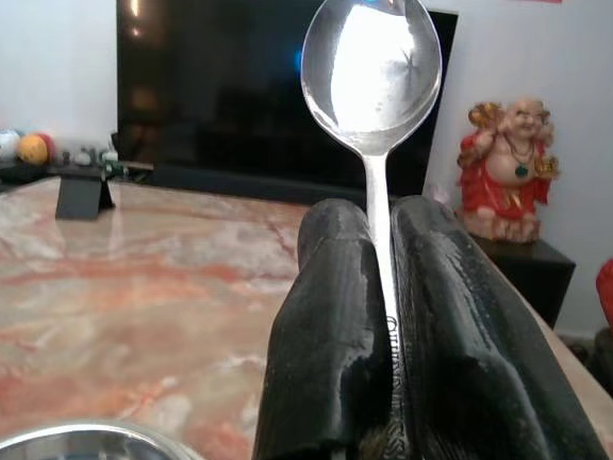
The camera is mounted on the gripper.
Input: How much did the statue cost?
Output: I can't tell from the photo.
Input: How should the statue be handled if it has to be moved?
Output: Support it firmly from the base and keep it upright, without pulling on its raised arms or the items it holds.
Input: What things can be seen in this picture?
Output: A metal spoon held in black gripper fingers, a marbled table, the rim of a shiny metal container, a large dark screen, a red and gold statue, and some small objects at the left.
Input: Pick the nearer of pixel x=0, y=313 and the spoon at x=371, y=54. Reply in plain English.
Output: Pretty sure it's the spoon at x=371, y=54.
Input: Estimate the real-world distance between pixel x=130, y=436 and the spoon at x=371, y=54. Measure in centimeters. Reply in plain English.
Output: Estimated: 23.1 cm.
